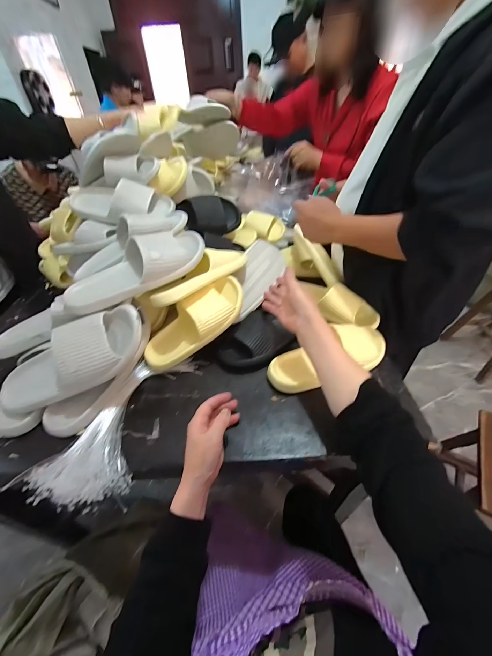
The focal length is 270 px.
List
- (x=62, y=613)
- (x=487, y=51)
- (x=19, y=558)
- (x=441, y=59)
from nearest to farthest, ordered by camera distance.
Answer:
(x=487, y=51), (x=441, y=59), (x=62, y=613), (x=19, y=558)

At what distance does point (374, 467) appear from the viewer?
1.052 feet

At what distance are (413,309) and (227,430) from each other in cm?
48.6

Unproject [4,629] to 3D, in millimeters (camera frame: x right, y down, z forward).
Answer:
(-624, 778, 688)

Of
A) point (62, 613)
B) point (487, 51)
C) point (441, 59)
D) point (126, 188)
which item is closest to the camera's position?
point (487, 51)

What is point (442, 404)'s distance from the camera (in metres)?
1.532

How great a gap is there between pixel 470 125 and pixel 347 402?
0.452m

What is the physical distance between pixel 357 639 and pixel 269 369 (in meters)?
0.362

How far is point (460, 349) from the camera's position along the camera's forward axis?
6.334 feet

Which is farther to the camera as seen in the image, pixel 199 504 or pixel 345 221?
pixel 345 221

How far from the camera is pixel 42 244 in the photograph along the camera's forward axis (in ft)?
3.005

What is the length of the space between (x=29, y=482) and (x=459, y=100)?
0.852 metres

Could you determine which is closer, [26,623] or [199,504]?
[199,504]

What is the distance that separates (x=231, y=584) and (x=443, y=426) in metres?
1.477

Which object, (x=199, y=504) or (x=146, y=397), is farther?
(x=146, y=397)

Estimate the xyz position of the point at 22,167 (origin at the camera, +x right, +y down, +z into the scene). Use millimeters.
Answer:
(-1361, -977, 1624)

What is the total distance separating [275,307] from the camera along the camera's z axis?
54.5 centimetres

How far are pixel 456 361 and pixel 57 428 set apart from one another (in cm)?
239.8

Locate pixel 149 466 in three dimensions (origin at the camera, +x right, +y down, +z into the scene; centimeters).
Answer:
(-16.1, 23.0, 44.3)

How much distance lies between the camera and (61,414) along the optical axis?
1.585ft

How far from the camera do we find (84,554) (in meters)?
0.880

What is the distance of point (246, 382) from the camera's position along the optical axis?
535mm

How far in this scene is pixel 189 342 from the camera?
1.872 feet
